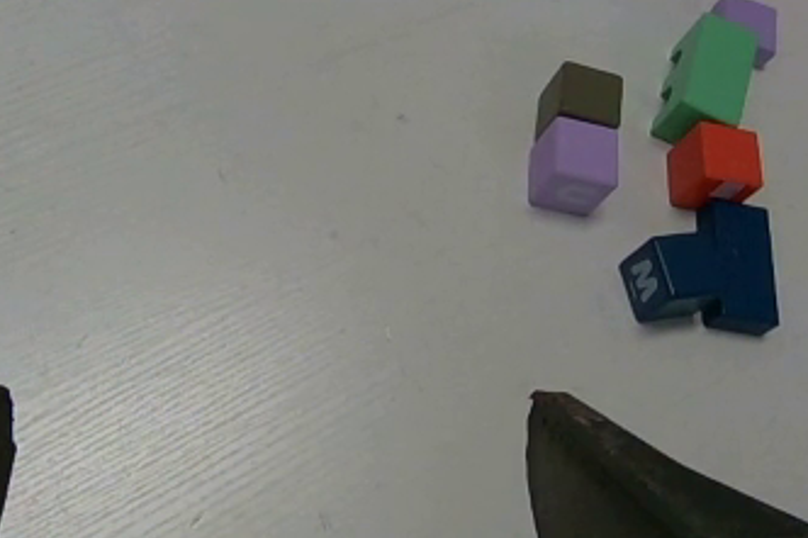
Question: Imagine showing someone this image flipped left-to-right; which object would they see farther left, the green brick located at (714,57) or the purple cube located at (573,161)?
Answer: the green brick

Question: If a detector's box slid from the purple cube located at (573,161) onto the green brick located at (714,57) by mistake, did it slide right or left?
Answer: right

